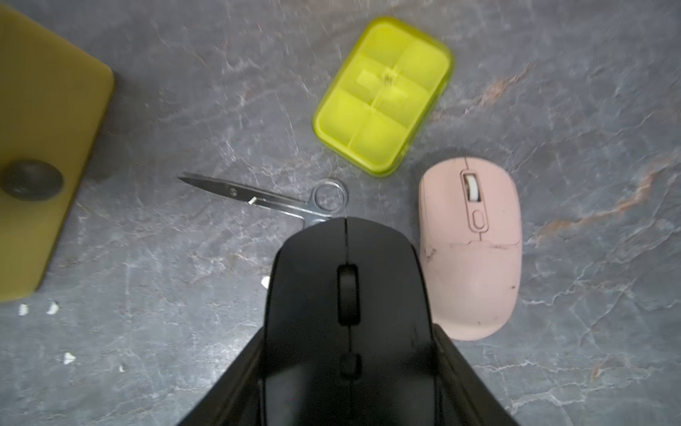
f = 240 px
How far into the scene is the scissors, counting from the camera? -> 190 mm
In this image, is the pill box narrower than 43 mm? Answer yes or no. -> no
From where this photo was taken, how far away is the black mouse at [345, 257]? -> 82 mm
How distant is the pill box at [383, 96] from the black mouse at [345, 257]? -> 123 mm
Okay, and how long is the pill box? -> 98 mm
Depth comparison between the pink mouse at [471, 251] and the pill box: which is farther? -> the pill box
